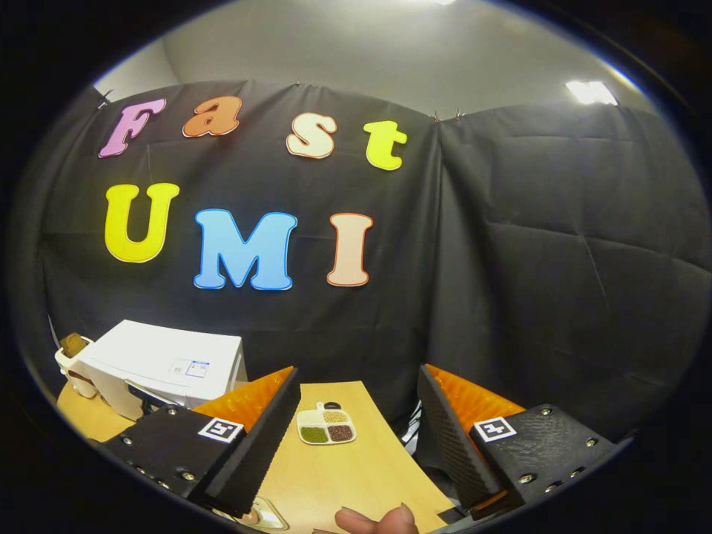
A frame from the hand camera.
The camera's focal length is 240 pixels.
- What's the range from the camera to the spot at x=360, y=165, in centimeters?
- About 79.1 cm
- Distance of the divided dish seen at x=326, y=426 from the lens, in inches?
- About 19.4 in
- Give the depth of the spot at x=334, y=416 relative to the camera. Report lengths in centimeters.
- About 53.6 cm
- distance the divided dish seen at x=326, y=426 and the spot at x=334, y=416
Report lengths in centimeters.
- About 4.7 cm
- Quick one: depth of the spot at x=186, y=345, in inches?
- About 16.5 in
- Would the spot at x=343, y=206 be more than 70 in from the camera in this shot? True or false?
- False
